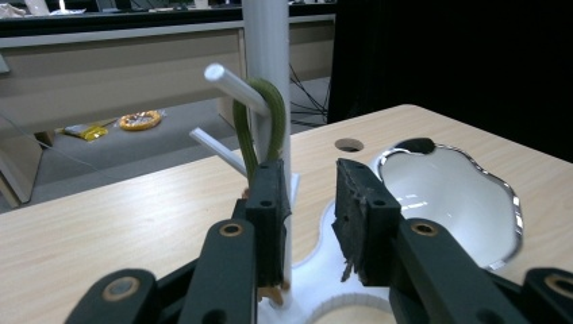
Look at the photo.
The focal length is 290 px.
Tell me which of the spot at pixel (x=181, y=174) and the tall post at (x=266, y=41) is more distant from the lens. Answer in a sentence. When the spot at pixel (x=181, y=174) and the tall post at (x=266, y=41) are compared by camera distance, the farther is the spot at pixel (x=181, y=174).
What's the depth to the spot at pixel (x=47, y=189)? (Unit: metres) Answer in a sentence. The spot at pixel (x=47, y=189) sits 1.377 m from the camera.
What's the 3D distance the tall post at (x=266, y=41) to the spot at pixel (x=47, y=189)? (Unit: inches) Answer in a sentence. The direct distance between the tall post at (x=266, y=41) and the spot at pixel (x=47, y=189) works out to 66.5 in.
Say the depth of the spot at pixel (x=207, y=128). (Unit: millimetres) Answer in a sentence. The spot at pixel (x=207, y=128) has a depth from the camera of 1900 mm.
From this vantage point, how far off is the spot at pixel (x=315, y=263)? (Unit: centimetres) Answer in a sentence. Looking through the camera, the spot at pixel (x=315, y=263) is about 27.5 cm away.
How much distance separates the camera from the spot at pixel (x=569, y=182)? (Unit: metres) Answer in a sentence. The z-distance from the camera to the spot at pixel (x=569, y=182) is 0.398 m.
